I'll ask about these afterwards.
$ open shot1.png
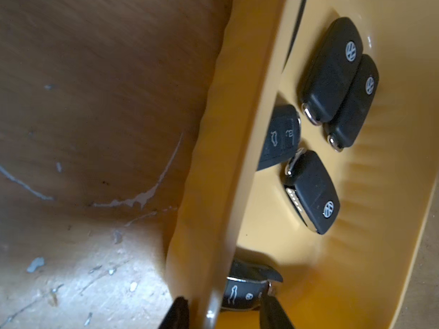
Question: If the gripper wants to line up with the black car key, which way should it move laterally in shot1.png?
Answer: Right

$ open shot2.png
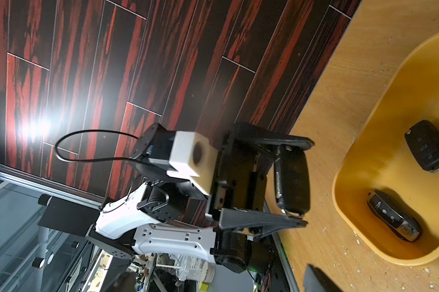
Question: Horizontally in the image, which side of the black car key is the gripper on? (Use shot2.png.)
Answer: Left

